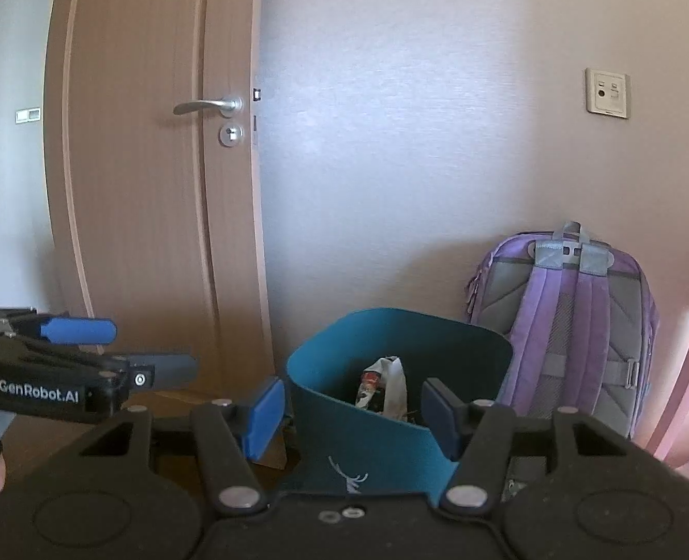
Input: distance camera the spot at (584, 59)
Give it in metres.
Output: roughly 0.495 metres
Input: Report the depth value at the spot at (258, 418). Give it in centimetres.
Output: roughly 9.8 centimetres
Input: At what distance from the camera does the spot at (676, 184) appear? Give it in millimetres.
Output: roughly 473 millimetres
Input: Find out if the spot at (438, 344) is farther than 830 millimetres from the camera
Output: no
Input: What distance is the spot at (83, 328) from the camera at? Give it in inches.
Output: roughly 8.5 inches
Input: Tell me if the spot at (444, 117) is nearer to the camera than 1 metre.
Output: yes
